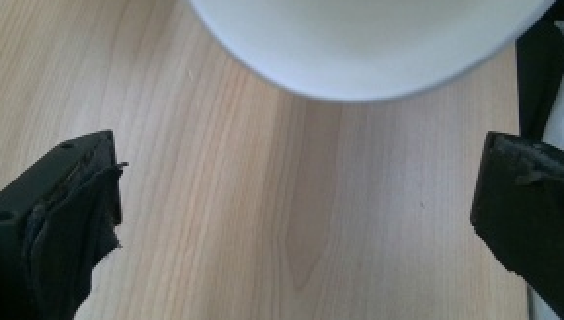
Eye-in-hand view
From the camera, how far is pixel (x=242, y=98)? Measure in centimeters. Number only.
23.9
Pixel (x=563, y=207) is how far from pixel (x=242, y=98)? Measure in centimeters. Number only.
18.4
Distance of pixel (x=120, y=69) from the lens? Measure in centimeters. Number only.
22.8
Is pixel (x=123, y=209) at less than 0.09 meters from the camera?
No
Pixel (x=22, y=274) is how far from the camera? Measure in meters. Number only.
0.063
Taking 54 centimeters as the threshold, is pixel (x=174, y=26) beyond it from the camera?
No
